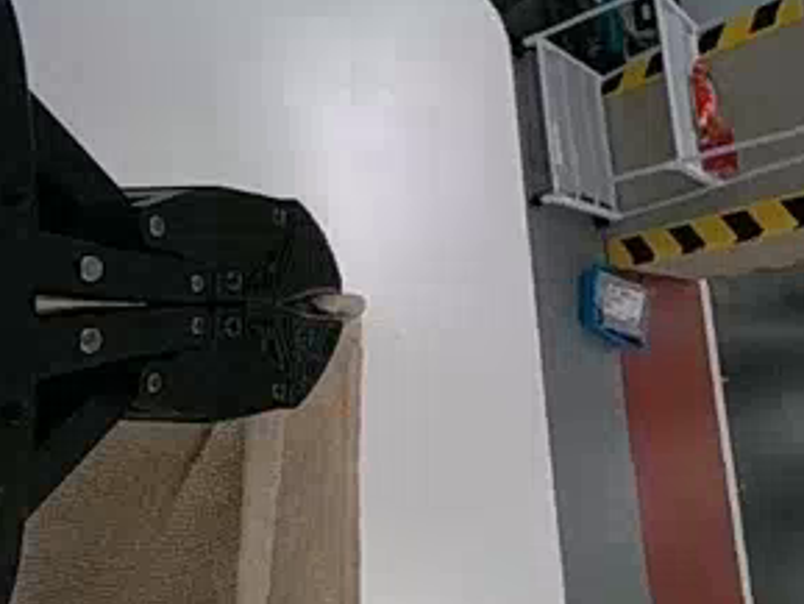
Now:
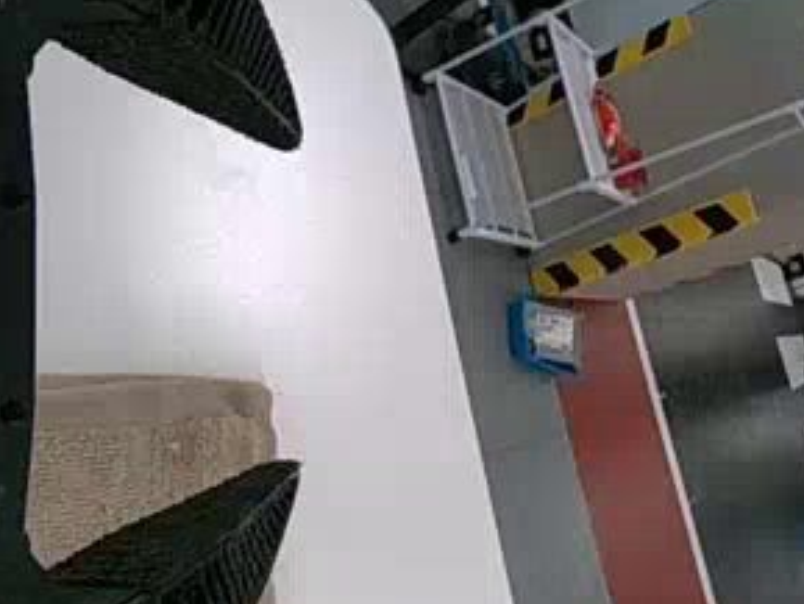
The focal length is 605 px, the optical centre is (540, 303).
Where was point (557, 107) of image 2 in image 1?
[654, 80]
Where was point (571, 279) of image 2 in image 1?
[647, 255]
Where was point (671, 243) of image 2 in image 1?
[753, 230]
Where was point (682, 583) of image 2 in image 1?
[720, 565]
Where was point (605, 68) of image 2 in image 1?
[707, 44]
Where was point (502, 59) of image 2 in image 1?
[603, 27]
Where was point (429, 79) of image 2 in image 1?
[530, 43]
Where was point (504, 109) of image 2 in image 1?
[600, 78]
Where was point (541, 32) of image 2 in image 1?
[646, 2]
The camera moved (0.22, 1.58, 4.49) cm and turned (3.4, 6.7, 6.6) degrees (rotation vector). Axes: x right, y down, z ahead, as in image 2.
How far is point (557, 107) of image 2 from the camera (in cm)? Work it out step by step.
Same point in image 1: (654, 80)
Lens distortion: small
With the camera's turn undone = (654, 80) rotated by (-3.4, -6.7, -6.6) degrees = (557, 115)
Shift in y = 115 - 107 = 8 px, too small to triangulate
Depth ≈ 211.6 cm
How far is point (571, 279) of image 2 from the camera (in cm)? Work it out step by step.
Same point in image 1: (647, 255)
Lens distortion: small
With the camera's turn undone = (647, 255) rotated by (-3.4, -6.7, -6.6) degrees = (571, 284)
Shift in y = 284 - 279 = 5 px, too small to triangulate
Depth ≈ 212.6 cm
